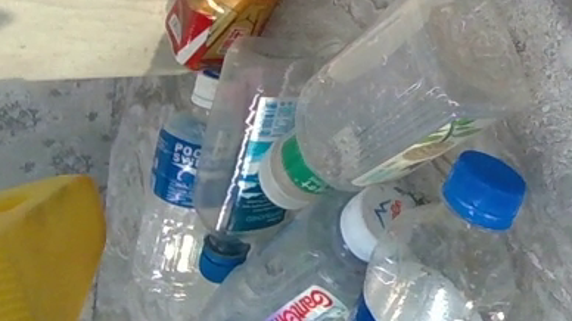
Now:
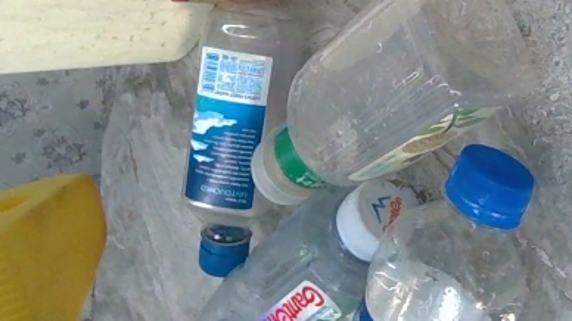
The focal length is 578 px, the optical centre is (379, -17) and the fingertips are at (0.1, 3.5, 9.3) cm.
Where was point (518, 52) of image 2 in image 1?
[513, 66]
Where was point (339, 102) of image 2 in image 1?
[345, 111]
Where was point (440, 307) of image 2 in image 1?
[433, 300]
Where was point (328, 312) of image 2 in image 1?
[335, 312]
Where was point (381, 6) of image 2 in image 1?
[386, 22]
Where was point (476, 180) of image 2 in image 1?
[472, 183]
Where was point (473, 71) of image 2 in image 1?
[471, 84]
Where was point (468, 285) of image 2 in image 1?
[460, 284]
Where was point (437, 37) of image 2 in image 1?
[438, 52]
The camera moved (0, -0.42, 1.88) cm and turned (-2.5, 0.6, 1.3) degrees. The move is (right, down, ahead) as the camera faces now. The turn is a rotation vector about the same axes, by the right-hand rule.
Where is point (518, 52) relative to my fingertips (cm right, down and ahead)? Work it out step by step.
Same point in image 1: (513, 66)
Lens distortion: small
With the camera's turn undone = (513, 66) rotated by (2.5, -0.6, -1.3) degrees = (508, 37)
Shift in y = 37 - 52 = -15 px
Pixels from centre = 37 - (-17) = 54 px
Depth = (focal length * move down - pixels from centre * move ahead) / shift = (578 * (-0.42) - 54 * 1.88) / (-15) = (-242.76 - 101.52) / (-15) = -344.28 / (-15) = 23.0 cm
Right of the camera = (x - centre x) * depth / focal length = (518 - 379) * 23.0 / 578 = 5.5 cm
Down from the camera = (y - centre y) * depth / focal length = (52 - (-17)) * 23.0 / 578 = 2.7 cm
From the fingertips = (right, down, depth) - fingertips = (5.5, 2.7, 23.0) - (0.1, 3.5, 9.3) = (5.4, -0.8, 13.7) cm
Between the fingers? no
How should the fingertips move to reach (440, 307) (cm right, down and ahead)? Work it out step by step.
Same point in image 1: (433, 300)
Lens distortion: small
With the camera's turn undone = (433, 300) rotated by (2.5, -0.6, -1.3) degrees = (432, 266)
Shift in y = 266 - 307 = -41 px
Pixels from centre = 266 - (-17) = 283 px
Depth = (focal length * move down - pixels from centre * move ahead) / shift = (578 * (-0.42) - 283 * 1.88) / (-41) = (-242.76 - 532.04) / (-41) = -774.8 / (-41) = 18.9 cm
Right of the camera = (x - centre x) * depth / focal length = (440 - 379) * 18.9 / 578 = 2.0 cm
Down from the camera = (y - centre y) * depth / focal length = (307 - (-17)) * 18.9 / 578 = 10.6 cm
From the fingertips = (right, down, depth) - fingertips = (2.0, 10.6, 18.9) - (0.1, 3.5, 9.3) = (1.9, 7.1, 9.6) cm
Between the fingers? no
